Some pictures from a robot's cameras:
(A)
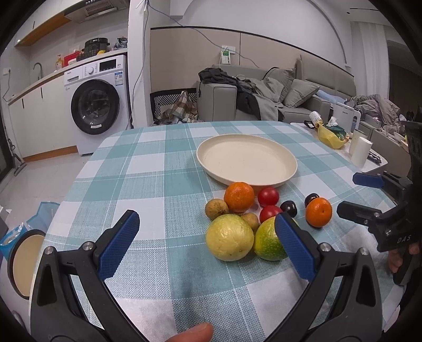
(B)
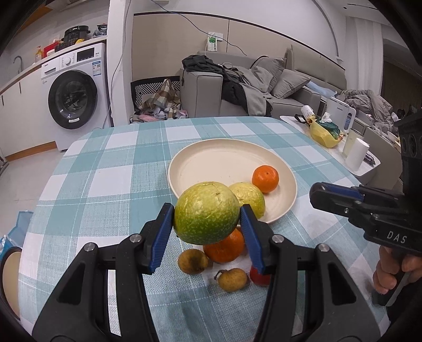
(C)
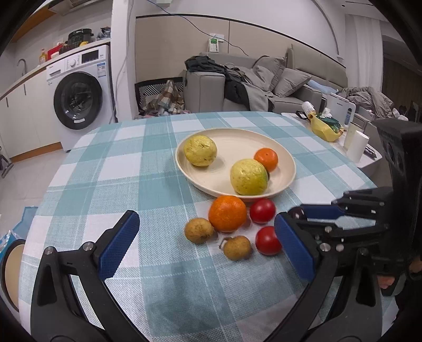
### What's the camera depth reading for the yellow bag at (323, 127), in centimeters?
About 58.8cm

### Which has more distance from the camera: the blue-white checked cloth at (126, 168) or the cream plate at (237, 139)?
The cream plate

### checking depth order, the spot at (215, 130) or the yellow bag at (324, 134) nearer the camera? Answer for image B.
The spot at (215, 130)

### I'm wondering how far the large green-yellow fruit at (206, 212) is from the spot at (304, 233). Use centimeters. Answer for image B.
About 16.9cm

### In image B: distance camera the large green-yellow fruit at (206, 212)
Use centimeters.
About 10.0cm

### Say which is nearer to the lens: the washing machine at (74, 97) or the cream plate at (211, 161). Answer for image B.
The cream plate

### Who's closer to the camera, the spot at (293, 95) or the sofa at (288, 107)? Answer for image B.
The sofa at (288, 107)

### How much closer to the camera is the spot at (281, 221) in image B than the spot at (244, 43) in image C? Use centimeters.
130.6cm

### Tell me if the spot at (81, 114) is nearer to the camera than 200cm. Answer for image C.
Yep

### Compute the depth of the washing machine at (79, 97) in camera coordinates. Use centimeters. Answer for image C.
About 103.3cm

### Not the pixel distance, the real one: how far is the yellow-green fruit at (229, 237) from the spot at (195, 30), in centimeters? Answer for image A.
About 198.2cm

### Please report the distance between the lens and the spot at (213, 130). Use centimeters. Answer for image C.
About 32.8cm

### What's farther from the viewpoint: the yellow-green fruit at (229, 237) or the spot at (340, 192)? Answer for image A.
The spot at (340, 192)

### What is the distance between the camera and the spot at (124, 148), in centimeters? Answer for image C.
About 31.0cm

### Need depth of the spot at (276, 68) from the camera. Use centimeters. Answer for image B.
About 125.2cm

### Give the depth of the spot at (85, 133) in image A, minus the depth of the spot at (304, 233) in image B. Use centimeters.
96.0cm

